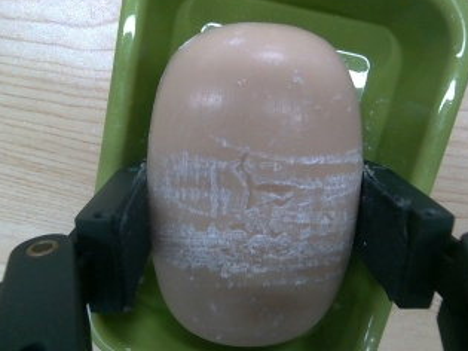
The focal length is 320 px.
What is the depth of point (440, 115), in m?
0.084
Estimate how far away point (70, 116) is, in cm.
12.1
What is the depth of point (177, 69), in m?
0.071
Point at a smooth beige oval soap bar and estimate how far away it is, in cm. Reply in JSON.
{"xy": [254, 173], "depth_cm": 6.9}
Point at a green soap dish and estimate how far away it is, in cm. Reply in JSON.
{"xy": [403, 34], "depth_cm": 9.9}
